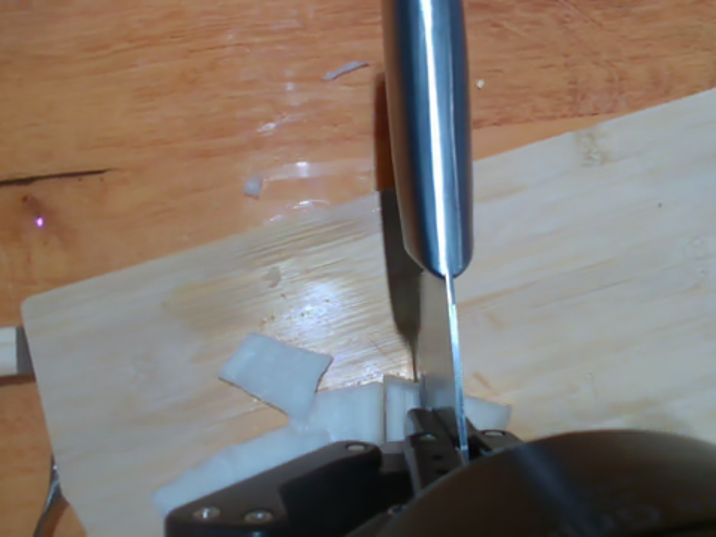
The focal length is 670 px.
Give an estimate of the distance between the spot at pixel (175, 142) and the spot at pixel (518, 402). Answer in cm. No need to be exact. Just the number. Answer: 18
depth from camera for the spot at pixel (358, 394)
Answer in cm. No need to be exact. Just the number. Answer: 26
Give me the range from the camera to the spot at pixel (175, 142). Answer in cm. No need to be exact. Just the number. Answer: 29
